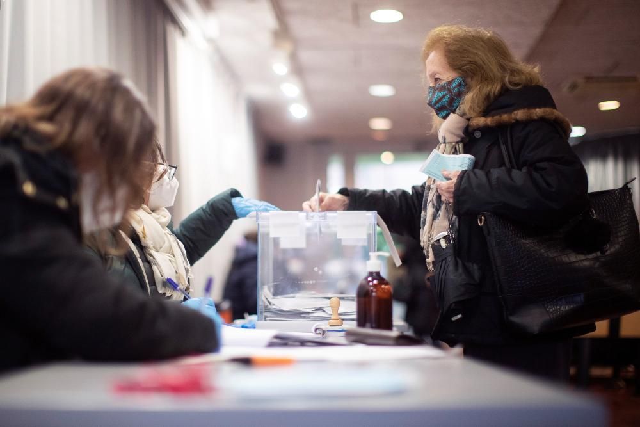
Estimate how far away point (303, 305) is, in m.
1.963
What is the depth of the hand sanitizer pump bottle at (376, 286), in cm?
128.5
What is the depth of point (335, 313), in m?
1.758
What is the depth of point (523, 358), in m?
1.547
